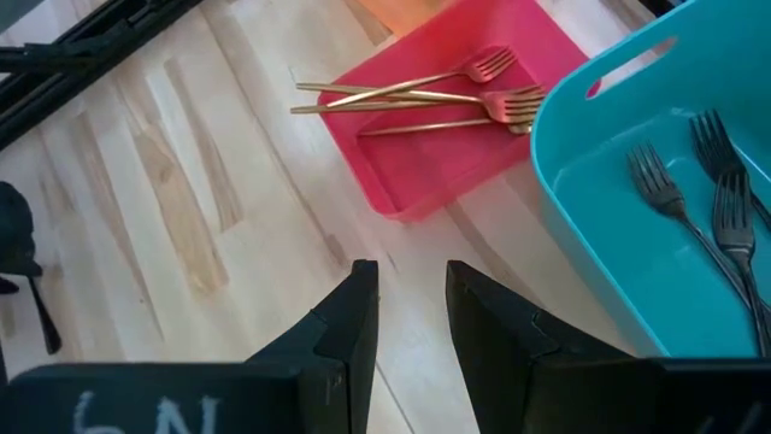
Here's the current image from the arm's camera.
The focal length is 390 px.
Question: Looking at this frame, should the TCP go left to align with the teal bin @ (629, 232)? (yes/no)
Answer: No.

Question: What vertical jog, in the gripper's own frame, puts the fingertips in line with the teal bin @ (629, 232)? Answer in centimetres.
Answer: 6 cm down.

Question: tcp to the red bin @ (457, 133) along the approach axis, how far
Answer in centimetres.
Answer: 26 cm.

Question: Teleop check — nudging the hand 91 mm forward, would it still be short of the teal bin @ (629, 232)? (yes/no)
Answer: Yes.

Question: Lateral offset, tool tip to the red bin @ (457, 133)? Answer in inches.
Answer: 2 in to the right.

